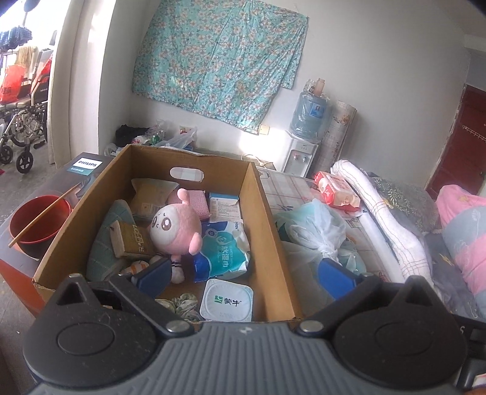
Does the spot at (407, 228) appear closer to the camera than the plastic bag at (318, 234) in this picture?
[A] Yes
[B] No
[B]
In this picture, how far from the camera is the cardboard box at (267, 243)?
[A] 517 millimetres
[B] 329 millimetres
[B]
Find the depth of the spot at (303, 288).
[A] 328 millimetres
[B] 1316 millimetres
[C] 657 millimetres
[A]
please estimate depth for the spot at (391, 63)
[A] 2908 millimetres
[B] 5238 millimetres
[C] 1615 millimetres
[C]
